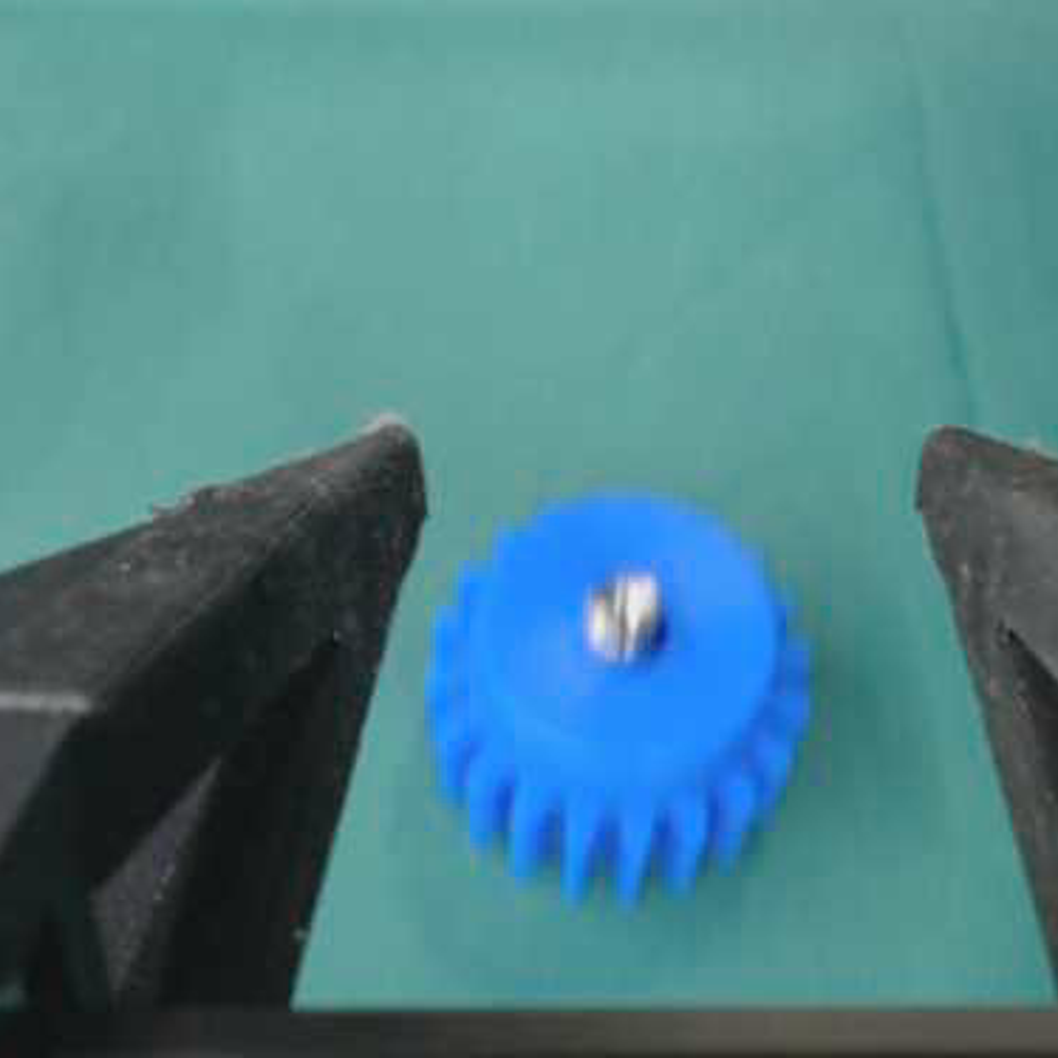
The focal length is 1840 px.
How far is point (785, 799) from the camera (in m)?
0.327
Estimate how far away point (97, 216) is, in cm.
37.6
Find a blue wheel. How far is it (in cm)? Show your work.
Location: (618, 688)
Edges: (616, 496), (616, 898)
Apparent span = 898 - 496 = 402 px
True span ~ 6.9 cm
Distance from the camera = focal length * true span / apparent span = 1840 * 6.9 / 402 = 31.6 cm
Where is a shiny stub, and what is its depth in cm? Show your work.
Location: (623, 615)
Edges: (623, 572), (623, 663)
Apparent span = 663 - 572 = 91 px
True span ~ 1.5 cm
Distance from the camera = focal length * true span / apparent span = 1840 * 1.5 / 91 = 30.3 cm
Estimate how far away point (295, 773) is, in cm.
13.0
